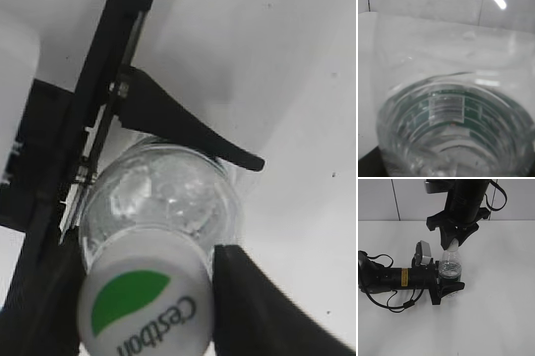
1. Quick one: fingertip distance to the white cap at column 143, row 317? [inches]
0.7 inches.
